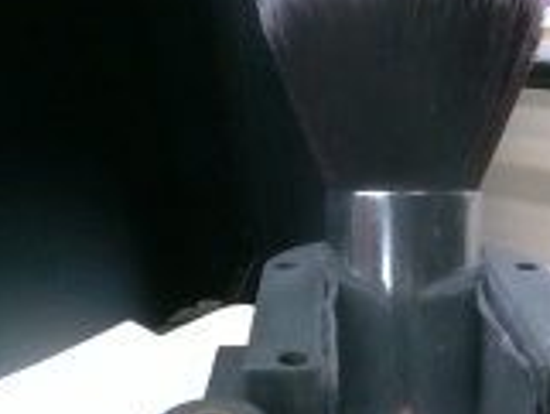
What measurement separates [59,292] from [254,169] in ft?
1.39

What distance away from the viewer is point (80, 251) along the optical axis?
1.35 meters

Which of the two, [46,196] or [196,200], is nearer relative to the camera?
[46,196]

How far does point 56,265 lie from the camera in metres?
1.32

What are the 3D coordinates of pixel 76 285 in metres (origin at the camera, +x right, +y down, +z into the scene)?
(-0.351, 0.143, 1.351)

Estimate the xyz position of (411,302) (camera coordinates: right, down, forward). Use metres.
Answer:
(0.015, 0.010, 0.078)

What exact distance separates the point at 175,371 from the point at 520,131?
1151 mm

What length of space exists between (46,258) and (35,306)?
8.5 centimetres

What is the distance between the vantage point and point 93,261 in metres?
1.36

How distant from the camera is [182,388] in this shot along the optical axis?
18.76 inches

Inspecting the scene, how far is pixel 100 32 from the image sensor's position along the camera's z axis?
4.404 feet

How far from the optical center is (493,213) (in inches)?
62.19

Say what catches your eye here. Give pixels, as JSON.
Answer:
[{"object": "brush", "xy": [401, 111]}]

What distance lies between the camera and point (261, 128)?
3.851 ft

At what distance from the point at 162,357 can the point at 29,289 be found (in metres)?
0.85

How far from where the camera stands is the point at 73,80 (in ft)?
4.31
